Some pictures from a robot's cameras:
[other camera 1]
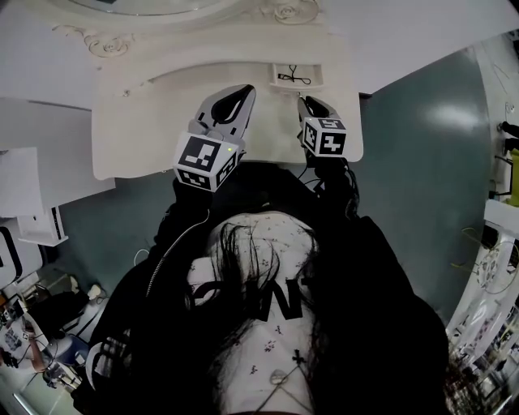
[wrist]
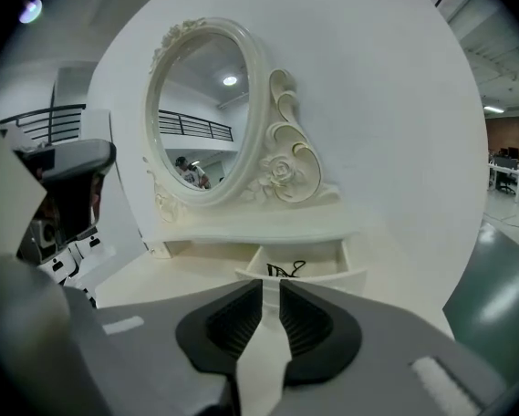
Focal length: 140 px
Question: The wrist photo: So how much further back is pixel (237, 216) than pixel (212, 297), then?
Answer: 326 mm

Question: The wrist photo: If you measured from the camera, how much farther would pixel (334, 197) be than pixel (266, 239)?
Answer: 54 mm

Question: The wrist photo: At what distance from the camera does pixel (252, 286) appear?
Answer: 97 mm

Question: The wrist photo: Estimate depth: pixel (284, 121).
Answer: 264 mm

